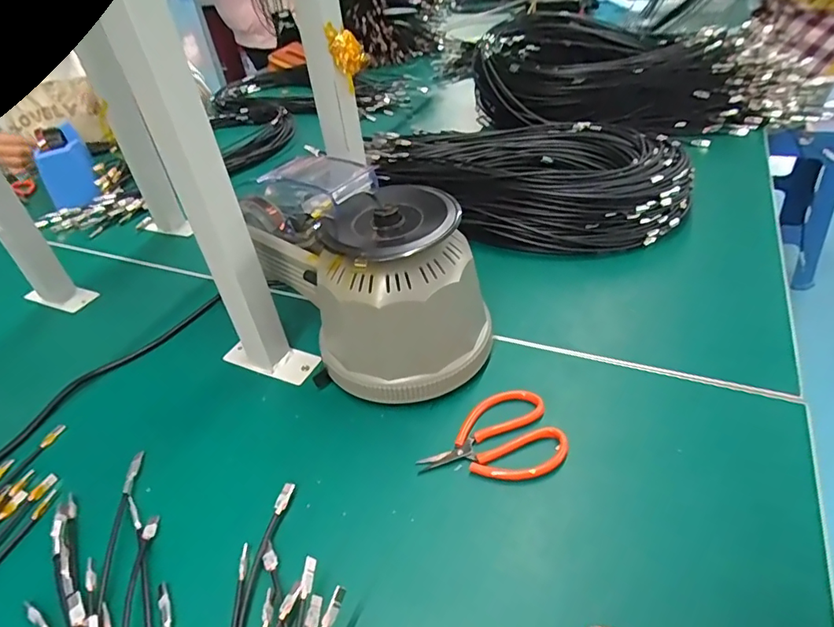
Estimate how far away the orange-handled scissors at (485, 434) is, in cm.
40.8
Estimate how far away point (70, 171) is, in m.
0.836
